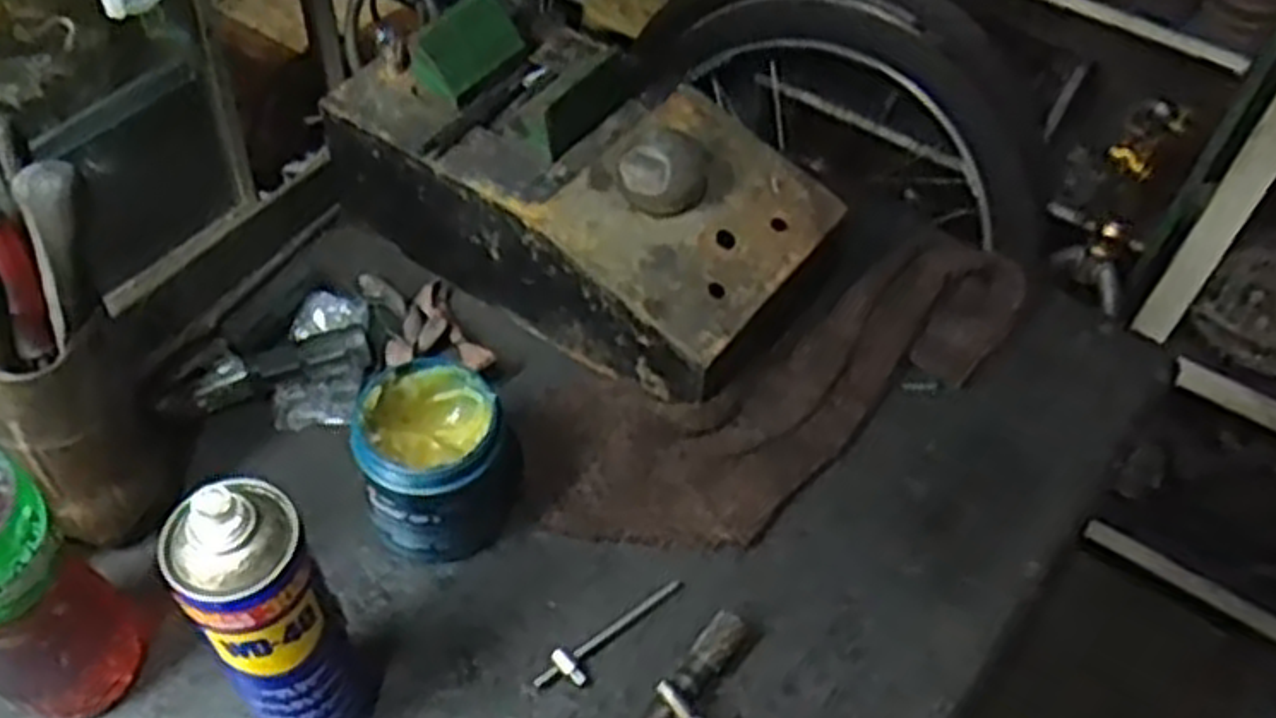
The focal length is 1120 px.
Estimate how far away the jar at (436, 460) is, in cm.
70.5
